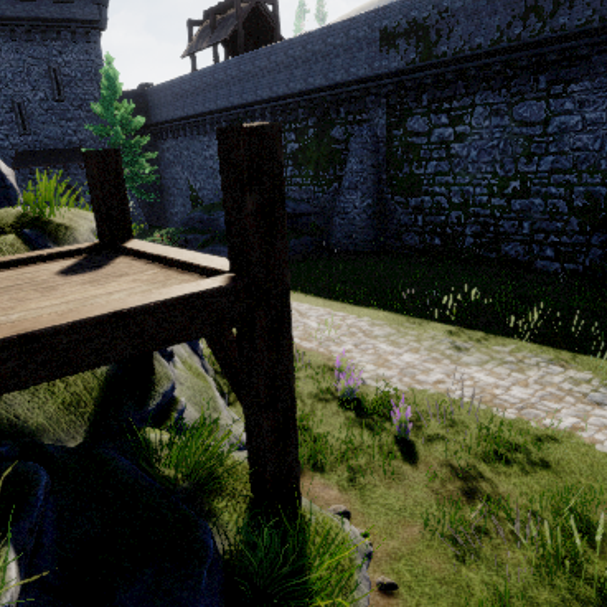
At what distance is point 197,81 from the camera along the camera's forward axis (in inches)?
1450

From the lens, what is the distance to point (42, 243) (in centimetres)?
691

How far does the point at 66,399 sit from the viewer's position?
550 centimetres

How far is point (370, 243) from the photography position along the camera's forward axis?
27112 millimetres

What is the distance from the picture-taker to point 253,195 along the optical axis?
375 cm

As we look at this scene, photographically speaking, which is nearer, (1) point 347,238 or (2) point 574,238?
(2) point 574,238

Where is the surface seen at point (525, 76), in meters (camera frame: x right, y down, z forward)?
(7.67, -7.86, 21.01)

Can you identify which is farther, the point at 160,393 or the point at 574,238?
the point at 574,238

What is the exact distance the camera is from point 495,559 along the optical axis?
603 cm

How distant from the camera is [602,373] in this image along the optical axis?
11.8m

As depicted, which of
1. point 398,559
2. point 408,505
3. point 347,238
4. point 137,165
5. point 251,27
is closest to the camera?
point 398,559

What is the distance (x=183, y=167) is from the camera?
41750 millimetres

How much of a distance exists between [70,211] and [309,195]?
2383 cm

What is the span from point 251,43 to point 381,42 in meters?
15.7

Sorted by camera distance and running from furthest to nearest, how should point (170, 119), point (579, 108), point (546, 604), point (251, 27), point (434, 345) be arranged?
point (170, 119) → point (251, 27) → point (579, 108) → point (434, 345) → point (546, 604)

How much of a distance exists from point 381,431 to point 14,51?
37587 millimetres

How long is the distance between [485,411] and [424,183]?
55.1 feet

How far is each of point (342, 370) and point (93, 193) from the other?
6.89 metres

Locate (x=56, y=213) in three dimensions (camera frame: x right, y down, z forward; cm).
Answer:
(-383, -136, 797)

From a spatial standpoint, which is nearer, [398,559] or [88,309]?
[88,309]

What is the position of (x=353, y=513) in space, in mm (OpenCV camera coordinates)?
(685, 2993, 7283)

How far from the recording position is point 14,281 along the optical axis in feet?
15.7

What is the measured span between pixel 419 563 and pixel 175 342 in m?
4.67
